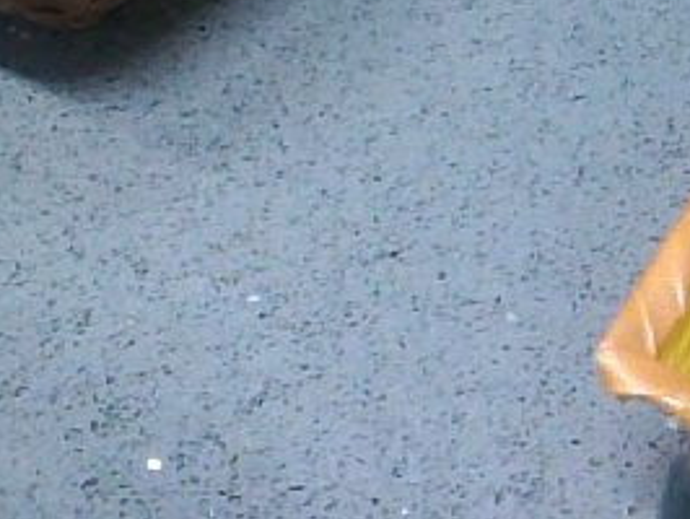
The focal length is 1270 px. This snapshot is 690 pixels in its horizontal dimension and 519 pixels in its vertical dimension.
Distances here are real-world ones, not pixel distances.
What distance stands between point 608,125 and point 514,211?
0.050 m

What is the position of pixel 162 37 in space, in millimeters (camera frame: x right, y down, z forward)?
(-68, -83, 483)

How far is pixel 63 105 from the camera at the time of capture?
464mm

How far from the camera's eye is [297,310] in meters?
0.394

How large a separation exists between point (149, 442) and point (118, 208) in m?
0.094

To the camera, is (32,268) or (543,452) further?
(32,268)

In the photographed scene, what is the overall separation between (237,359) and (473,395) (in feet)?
0.236

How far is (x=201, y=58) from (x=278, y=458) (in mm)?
175

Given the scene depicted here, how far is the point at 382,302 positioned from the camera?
0.392 m

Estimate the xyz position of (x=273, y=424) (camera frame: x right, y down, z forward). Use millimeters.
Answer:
(-20, 47, 368)

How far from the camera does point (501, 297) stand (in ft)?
1.275

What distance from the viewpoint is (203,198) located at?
428 mm

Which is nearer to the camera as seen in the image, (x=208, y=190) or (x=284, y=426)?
(x=284, y=426)

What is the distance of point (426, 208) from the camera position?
1.361 ft

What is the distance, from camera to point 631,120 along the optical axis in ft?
1.415

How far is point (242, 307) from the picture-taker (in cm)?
39.7

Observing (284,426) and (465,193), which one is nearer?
(284,426)

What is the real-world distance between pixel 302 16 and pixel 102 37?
0.076m

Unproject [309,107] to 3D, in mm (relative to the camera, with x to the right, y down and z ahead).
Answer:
(-12, -53, 450)

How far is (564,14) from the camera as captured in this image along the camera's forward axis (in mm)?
470

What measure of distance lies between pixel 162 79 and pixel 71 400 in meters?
0.139
